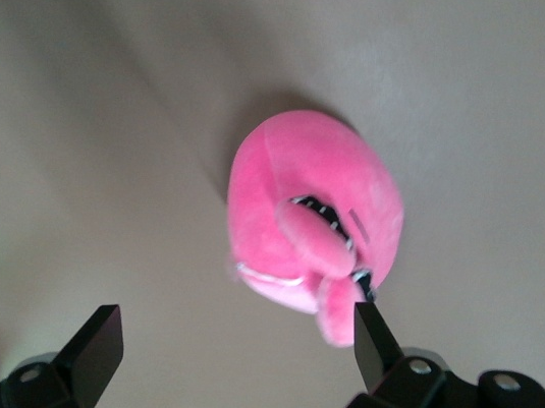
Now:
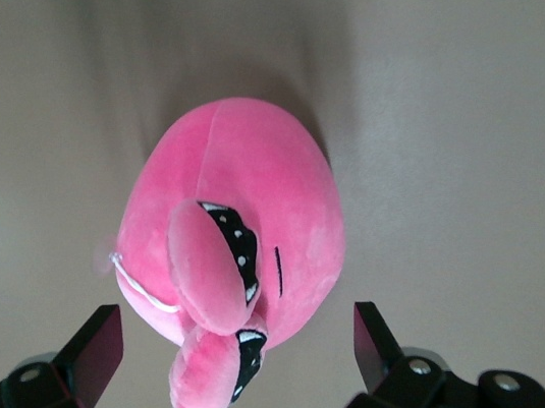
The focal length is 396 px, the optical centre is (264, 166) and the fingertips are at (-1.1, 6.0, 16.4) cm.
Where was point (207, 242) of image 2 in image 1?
[309, 220]
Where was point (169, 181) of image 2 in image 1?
[256, 196]
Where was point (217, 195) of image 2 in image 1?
[296, 191]
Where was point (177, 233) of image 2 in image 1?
[288, 222]
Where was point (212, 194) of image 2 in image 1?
[292, 192]
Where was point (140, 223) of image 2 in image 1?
[248, 234]
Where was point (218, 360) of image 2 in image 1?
[347, 296]
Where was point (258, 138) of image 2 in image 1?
[303, 140]
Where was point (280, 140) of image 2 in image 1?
[319, 135]
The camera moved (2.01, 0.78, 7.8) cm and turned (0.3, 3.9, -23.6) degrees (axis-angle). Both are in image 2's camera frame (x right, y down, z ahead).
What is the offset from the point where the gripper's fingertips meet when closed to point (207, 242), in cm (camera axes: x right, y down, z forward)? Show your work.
In image 1: (309, 220)
Lens distortion: small
With the camera's turn undone = (309, 220) rotated by (-0.3, -3.9, 23.6) degrees = (257, 230)
Shift in x = 257 - 207 = 50 px
Pixels from centre = 257 - 264 = -7 px
Depth = (focal length * move right - pixels from centre * move ahead) / shift = (396 * 2.01 - (-7) * 7.8) / 50 = (795.96 - (-54.6)) / 50 = 850.56 / 50 = 17.0 cm
Right of the camera = (x - centre x) * depth / focal length = (207 - 264) * 17.0 / 396 = -2.4 cm
Down from the camera = (y - centre y) * depth / focal length = (242 - 166) * 17.0 / 396 = 3.3 cm
Offset = (right, down, depth) - fingertips = (-2.4, 3.3, 17.0) - (-1.1, 6.0, 16.4) = (-1.3, -2.7, 0.6) cm
Between the fingers? no
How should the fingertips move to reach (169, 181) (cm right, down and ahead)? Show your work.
In image 1: (256, 196)
Lens distortion: small
With the camera's turn undone = (256, 196) rotated by (-0.3, -3.9, 23.6) degrees = (218, 187)
Shift in x = 218 - 169 = 49 px
Pixels from centre = 218 - 264 = -46 px
Depth = (focal length * move right - pixels from centre * move ahead) / shift = (396 * 2.01 - (-46) * 7.8) / 49 = (795.96 - (-358.8)) / 49 = 1154.76 / 49 = 23.6 cm
Right of the camera = (x - centre x) * depth / focal length = (169 - 264) * 23.6 / 396 = -5.7 cm
Down from the camera = (y - centre y) * depth / focal length = (181 - 166) * 23.6 / 396 = 0.9 cm
Offset = (right, down, depth) - fingertips = (-5.7, 0.9, 23.6) - (-1.1, 6.0, 16.4) = (-4.6, -5.1, 7.2) cm
Between the fingers? no
